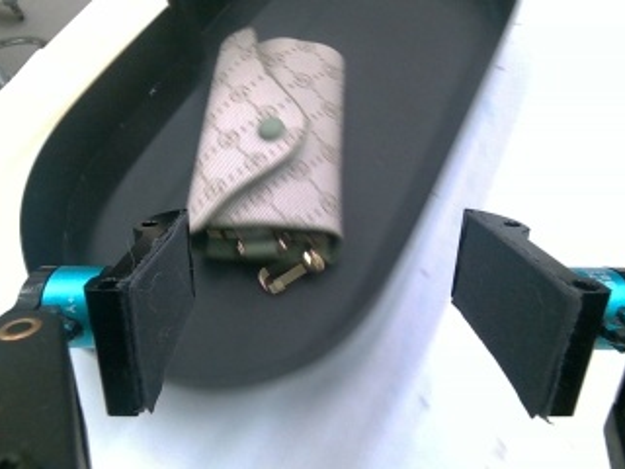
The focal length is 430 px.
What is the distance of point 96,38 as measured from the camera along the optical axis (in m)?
0.253

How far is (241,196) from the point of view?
6.35 inches

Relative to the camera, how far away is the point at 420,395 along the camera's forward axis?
154 mm

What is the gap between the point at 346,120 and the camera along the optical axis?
0.213 meters

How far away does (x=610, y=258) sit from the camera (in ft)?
0.584

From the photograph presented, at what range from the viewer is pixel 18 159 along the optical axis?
207mm

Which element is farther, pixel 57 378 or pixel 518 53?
pixel 518 53

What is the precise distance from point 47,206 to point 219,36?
137 mm

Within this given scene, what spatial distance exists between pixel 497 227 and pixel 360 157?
113 millimetres

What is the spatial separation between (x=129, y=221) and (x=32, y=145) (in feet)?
0.261

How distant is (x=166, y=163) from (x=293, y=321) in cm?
10.0

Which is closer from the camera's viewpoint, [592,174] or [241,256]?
[241,256]

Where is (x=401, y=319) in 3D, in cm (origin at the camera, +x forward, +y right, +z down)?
(16.7, 3.4, 3.3)

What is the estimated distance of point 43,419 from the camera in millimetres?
49

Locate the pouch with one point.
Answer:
(272, 147)

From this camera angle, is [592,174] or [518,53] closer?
[592,174]

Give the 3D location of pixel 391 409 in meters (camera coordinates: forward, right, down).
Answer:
(0.152, 0.028, 0.062)

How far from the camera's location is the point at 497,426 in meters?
0.149
